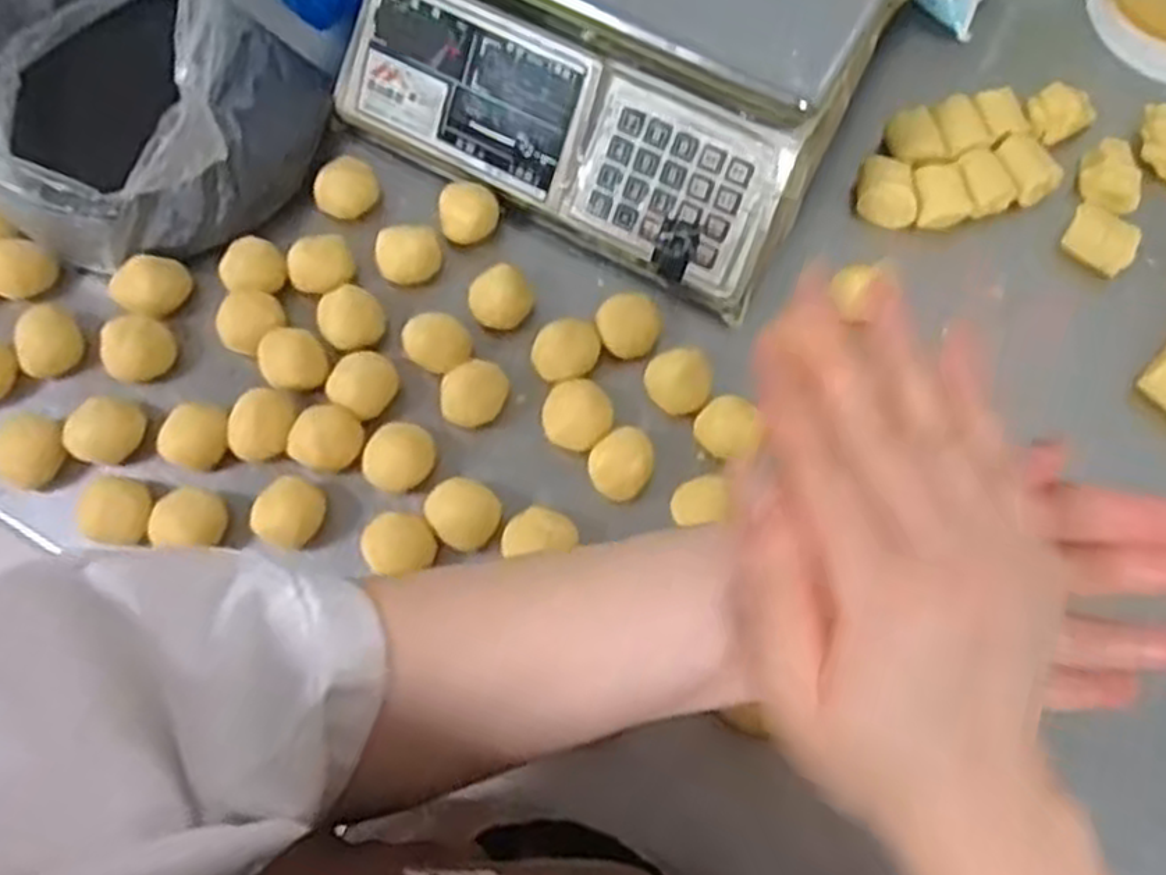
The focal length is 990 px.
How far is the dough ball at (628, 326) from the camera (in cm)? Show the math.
Edges: (628, 292), (628, 361)
Real size ≈ 4.6 cm
Apparent size = 361 - 292 = 69 px
Distance = focal length · real size / apparent size = 990 · 4.6 / 69 = 66.0 cm
